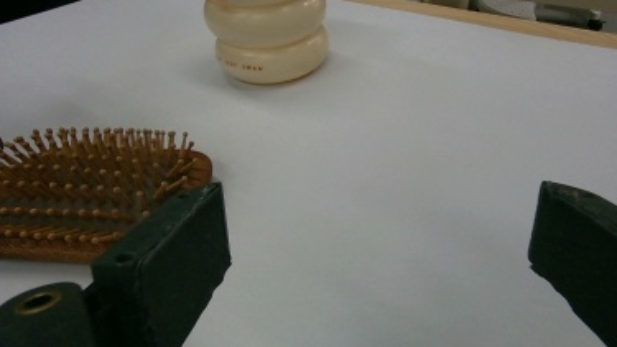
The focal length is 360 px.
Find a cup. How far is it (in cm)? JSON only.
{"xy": [269, 35], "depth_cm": 27.6}
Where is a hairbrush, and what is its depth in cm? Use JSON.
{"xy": [91, 196], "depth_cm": 19.9}
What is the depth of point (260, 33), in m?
0.273
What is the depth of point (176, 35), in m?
0.403
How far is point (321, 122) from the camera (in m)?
0.268
